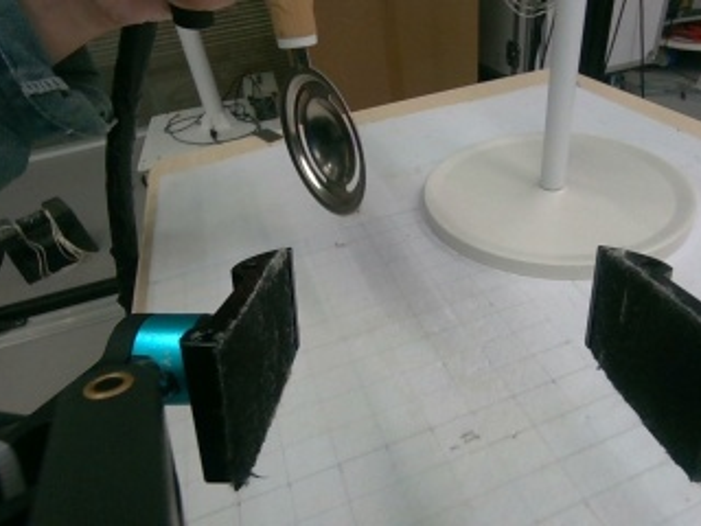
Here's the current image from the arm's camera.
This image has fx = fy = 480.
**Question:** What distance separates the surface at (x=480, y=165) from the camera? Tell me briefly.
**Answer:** 16.5 inches, roughly.

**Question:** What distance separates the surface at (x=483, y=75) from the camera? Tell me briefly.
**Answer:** 91.5 inches, roughly.

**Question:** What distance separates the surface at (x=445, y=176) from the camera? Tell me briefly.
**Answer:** 16.2 inches, roughly.

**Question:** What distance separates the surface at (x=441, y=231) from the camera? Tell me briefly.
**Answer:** 13.9 inches, roughly.

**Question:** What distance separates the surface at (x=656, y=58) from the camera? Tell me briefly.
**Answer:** 89.6 inches, roughly.

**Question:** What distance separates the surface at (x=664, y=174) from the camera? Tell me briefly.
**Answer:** 14.1 inches, roughly.

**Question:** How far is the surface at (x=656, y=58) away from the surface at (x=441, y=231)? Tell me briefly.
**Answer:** 103.9 inches or so.

